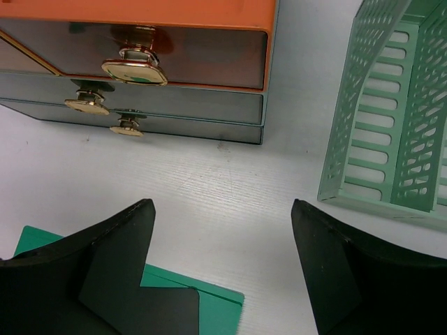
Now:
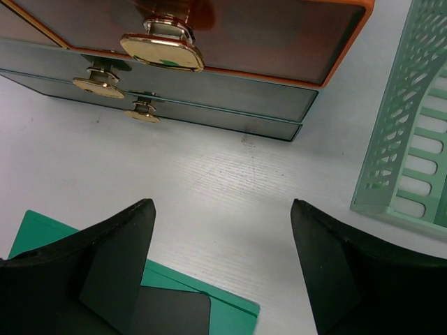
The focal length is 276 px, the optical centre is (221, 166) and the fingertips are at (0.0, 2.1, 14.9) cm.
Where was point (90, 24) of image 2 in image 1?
[77, 54]
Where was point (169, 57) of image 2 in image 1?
[140, 75]
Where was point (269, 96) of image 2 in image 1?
[229, 103]
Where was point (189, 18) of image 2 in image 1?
[153, 46]
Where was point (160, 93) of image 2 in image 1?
[141, 109]
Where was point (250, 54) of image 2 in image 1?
[203, 69]
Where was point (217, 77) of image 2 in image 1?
[183, 90]
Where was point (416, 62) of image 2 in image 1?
[356, 68]
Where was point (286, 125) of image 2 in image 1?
[251, 128]
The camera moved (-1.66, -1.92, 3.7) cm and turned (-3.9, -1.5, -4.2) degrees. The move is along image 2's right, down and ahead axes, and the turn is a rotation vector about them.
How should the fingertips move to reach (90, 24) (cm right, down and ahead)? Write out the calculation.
Same point in image 1: (77, 54)
Lens distortion: small
Without the rotation = (77, 54) rotated by (3.9, 1.5, 4.2) degrees = (91, 23)
Shift in x = 91 - 90 = 1 px, too small to triangulate
Depth: about 14.3 cm
Right of the camera: about -6.9 cm
Down from the camera: about -7.5 cm
Offset = (right, down, depth) - fingertips = (-6.9, -7.5, 14.3) - (0.0, 2.1, 14.9) = (-6.9, -9.6, -0.6) cm
If I closed now, would that point be between the fingertips? no
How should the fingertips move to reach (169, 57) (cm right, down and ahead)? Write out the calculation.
Same point in image 1: (140, 75)
Lens distortion: small
Without the rotation = (140, 75) rotated by (3.9, 1.5, 4.2) degrees = (153, 49)
Shift in x = 153 - 169 = -16 px
Pixels from centre = 153 - 221 = -68 px
Depth = (focal length * move right - pixels from centre * move ahead) / shift = (276 * (-1.66) - (-68) * 3.7) / (-16) = (-458.16 - (-251.6)) / (-16) = -206.56 / (-16) = 12.9 cm
Right of the camera = (x - centre x) * depth / focal length = (169 - 221) * 12.9 / 276 = -2.4 cm
Down from the camera = (y - centre y) * depth / focal length = (57 - 166) * 12.9 / 276 = -5.1 cm
Offset = (right, down, depth) - fingertips = (-2.4, -5.1, 12.9) - (0.0, 2.1, 14.9) = (-2.4, -7.2, -2.0) cm
If I closed now, would that point be between the fingertips? no
